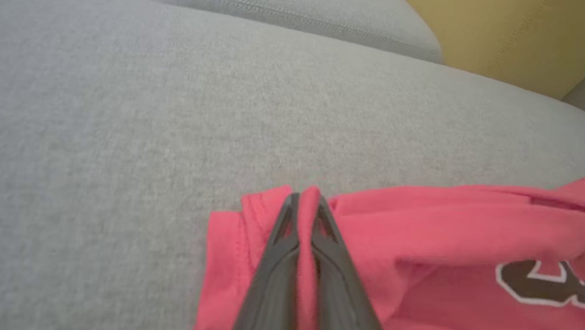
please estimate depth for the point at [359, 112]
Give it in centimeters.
20.9 centimeters, roughly.
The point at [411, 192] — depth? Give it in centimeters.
It's roughly 13.4 centimeters from the lens.
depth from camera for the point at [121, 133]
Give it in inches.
Roughly 5.6 inches from the viewpoint.
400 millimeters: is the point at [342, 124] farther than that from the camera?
No.
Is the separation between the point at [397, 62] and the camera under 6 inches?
No.
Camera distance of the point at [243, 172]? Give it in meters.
0.144 meters, roughly.
